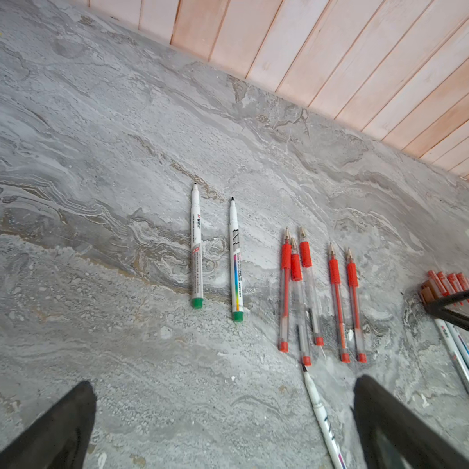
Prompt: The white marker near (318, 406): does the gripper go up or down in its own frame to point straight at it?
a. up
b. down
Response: b

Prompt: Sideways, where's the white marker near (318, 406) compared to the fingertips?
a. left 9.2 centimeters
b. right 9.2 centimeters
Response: b

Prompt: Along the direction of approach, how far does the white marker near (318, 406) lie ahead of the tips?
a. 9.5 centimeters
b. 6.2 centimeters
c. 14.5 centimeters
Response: a

